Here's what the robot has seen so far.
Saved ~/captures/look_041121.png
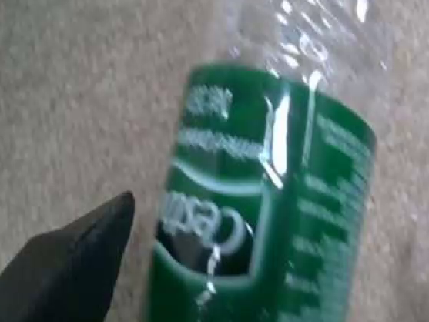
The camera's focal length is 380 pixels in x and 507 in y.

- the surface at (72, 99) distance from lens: 0.17 meters.
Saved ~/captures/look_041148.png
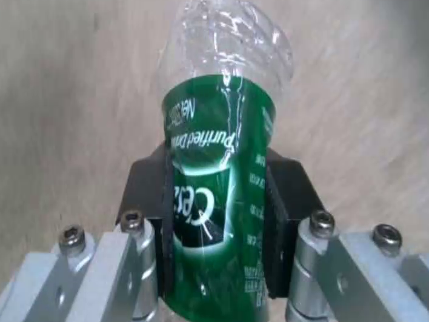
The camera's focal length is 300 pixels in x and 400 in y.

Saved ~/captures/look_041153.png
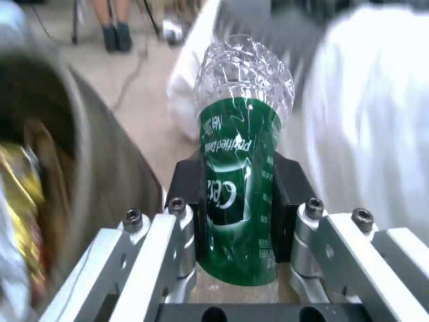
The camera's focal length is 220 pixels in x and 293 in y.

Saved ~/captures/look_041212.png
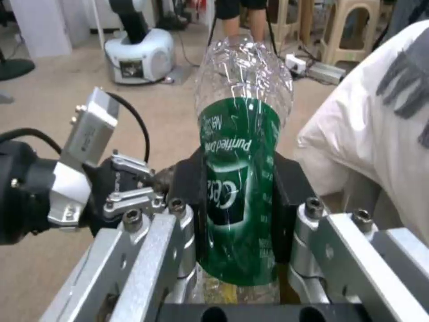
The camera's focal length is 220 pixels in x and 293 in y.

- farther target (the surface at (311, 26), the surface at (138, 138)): The surface at (311, 26).
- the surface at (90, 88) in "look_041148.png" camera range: 0.28 meters.
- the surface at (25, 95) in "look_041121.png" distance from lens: 0.17 meters.
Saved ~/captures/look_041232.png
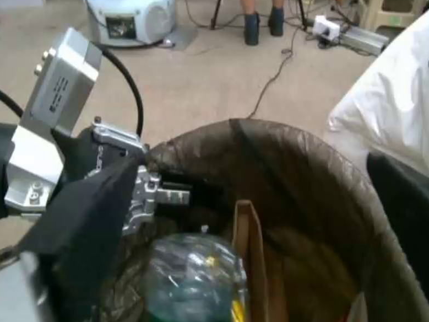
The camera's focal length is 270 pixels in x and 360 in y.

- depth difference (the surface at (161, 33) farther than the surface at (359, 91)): 0.89 meters.
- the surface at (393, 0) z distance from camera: 1.47 meters.
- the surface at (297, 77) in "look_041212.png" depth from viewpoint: 1.68 meters.
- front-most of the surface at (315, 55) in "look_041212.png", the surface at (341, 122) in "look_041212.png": The surface at (341, 122) in "look_041212.png".
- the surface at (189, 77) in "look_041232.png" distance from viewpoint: 1.44 meters.
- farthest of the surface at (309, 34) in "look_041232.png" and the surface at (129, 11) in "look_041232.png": The surface at (309, 34) in "look_041232.png".
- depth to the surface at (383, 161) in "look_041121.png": 0.15 meters.
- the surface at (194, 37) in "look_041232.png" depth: 1.75 meters.
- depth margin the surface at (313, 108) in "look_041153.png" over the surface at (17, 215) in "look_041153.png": 0.13 meters.
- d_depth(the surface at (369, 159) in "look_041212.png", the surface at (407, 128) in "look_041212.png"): 0.15 meters.
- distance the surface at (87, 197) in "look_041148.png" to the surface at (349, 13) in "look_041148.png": 0.31 meters.
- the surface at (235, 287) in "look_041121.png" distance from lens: 0.10 meters.
